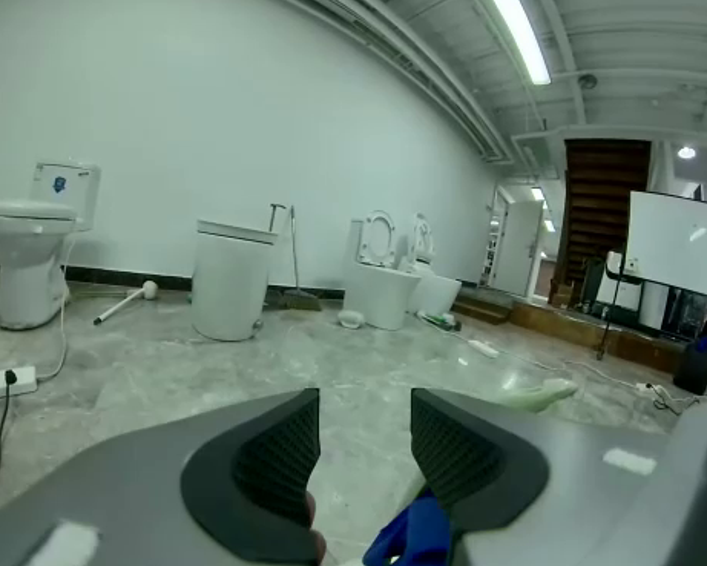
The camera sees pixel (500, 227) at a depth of 14.4 feet.
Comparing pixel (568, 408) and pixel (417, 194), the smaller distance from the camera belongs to pixel (568, 408).
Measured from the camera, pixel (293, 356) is 2.9 feet away.
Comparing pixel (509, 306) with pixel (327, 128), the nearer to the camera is pixel (327, 128).
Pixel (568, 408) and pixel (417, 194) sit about 8.0 feet from each other.
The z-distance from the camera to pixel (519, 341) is 5.7 feet.
